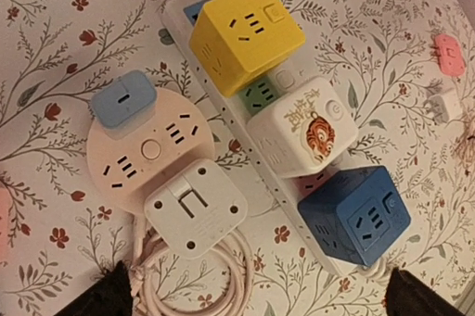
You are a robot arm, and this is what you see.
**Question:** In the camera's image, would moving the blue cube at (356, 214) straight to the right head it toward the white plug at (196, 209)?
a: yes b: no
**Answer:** b: no

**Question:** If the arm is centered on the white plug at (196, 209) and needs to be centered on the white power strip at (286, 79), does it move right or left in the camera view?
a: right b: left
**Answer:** a: right

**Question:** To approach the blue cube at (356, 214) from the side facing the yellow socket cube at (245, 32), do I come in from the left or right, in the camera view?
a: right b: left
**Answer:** b: left

